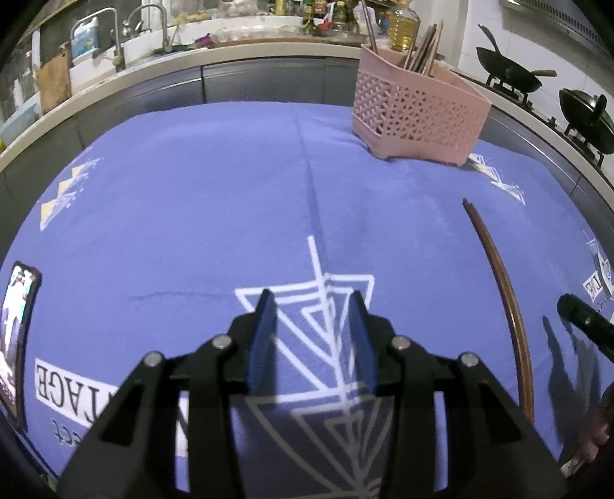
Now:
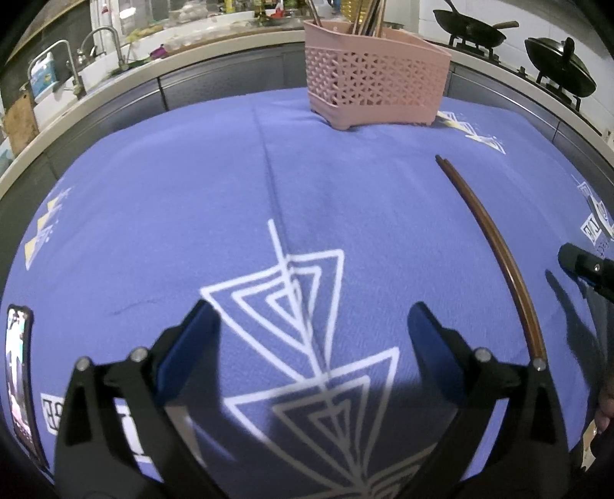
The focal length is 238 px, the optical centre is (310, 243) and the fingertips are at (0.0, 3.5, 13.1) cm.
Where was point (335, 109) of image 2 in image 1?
[378, 137]
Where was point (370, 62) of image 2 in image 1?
[419, 99]
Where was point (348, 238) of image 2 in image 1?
[379, 265]
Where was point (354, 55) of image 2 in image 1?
[406, 90]
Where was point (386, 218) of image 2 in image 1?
[413, 252]
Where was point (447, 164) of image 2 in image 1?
[471, 208]
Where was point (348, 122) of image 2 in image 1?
[387, 152]
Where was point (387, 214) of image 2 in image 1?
[414, 248]
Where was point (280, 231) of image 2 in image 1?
[320, 249]
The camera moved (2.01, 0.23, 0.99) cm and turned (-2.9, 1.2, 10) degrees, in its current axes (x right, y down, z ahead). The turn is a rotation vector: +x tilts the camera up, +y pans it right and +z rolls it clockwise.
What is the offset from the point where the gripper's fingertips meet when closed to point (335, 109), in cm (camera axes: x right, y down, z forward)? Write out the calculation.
Same point in image 1: (378, 137)
Lens distortion: too large to triangulate
Estimated depth ≈ 20.8 cm
Right of the camera ≈ 2.4 cm
Down from the camera ≈ -13.3 cm
From the fingertips = (right, down, depth) - fingertips = (2.4, -13.3, 20.8) - (0.0, 3.5, 13.1) = (2.4, -16.8, 7.7) cm
If I closed now, would that point be between the fingertips? no
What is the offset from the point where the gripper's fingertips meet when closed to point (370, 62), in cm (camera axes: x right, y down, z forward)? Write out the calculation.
Same point in image 1: (419, 99)
Lens distortion: too large to triangulate
Estimated depth ≈ 17.2 cm
Right of the camera ≈ 5.7 cm
Down from the camera ≈ -17.2 cm
From the fingertips = (right, down, depth) - fingertips = (5.7, -17.2, 17.2) - (0.0, 3.5, 13.1) = (5.7, -20.7, 4.1) cm
If I closed now, would that point be between the fingertips? no
